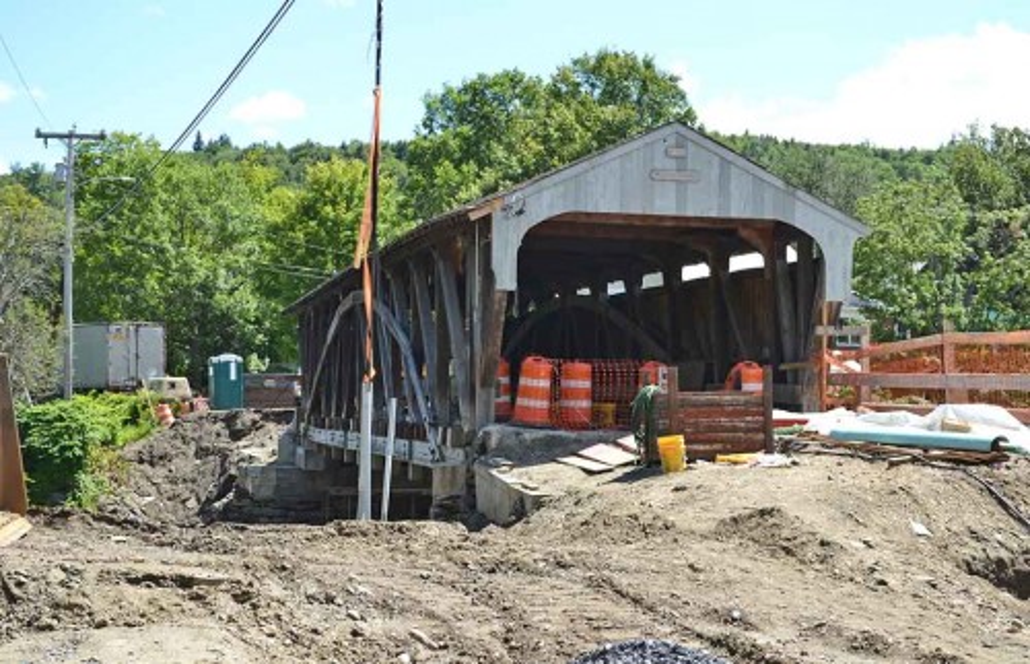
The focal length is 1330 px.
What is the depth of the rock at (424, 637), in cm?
844.1
